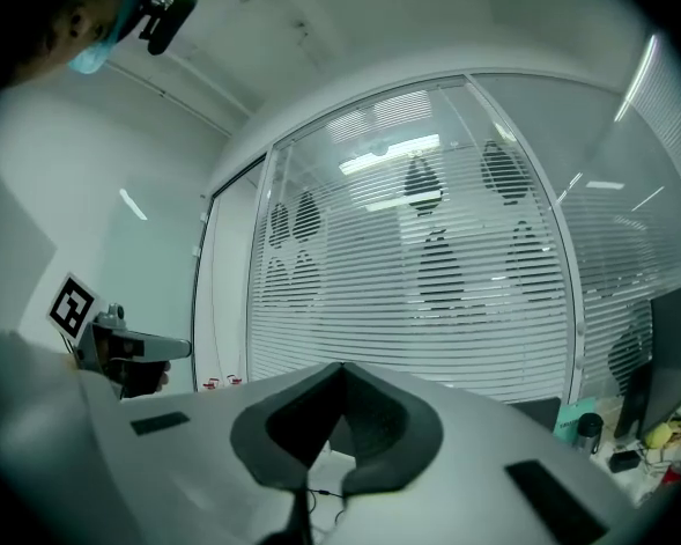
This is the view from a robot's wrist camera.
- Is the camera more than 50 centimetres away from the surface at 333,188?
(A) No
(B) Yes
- B
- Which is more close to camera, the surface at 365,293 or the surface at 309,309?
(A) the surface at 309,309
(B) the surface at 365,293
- B
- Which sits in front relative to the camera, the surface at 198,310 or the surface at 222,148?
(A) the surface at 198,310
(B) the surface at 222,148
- A
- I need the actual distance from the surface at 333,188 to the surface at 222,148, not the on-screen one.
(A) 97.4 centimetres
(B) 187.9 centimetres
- B
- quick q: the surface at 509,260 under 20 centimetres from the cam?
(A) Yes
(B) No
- B
